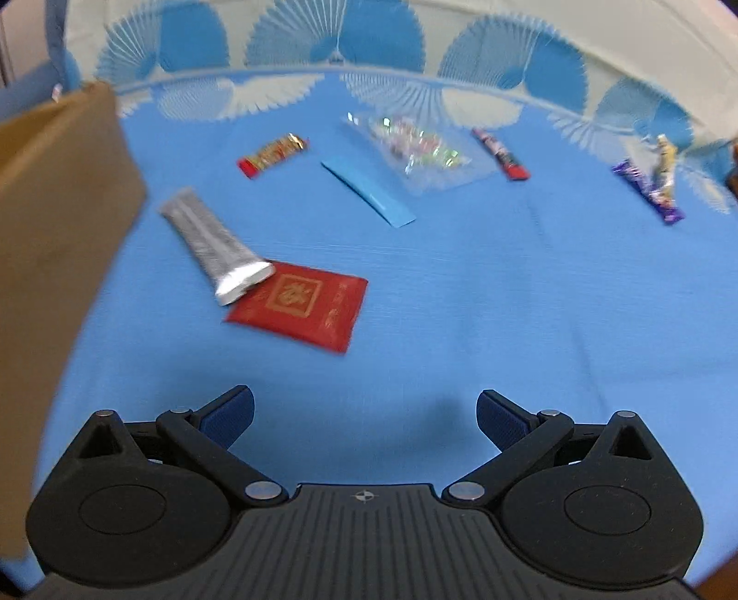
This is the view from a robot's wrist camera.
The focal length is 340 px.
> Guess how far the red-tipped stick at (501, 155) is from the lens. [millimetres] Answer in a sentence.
Along the camera's viewing axis, the red-tipped stick at (501, 155) is 356 mm out.
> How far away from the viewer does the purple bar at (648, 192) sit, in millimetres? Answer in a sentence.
The camera's distance to the purple bar at (648, 192) comes out to 356 mm.
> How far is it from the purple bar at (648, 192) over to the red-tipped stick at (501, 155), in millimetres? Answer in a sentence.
distance from the purple bar at (648, 192) to the red-tipped stick at (501, 155) is roughly 253 mm
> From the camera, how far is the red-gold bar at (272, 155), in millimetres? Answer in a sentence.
The red-gold bar at (272, 155) appears at a camera distance of 335 mm.
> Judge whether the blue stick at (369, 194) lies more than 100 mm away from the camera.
Yes.
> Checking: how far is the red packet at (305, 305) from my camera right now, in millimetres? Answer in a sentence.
The camera is separated from the red packet at (305, 305) by 230 mm.
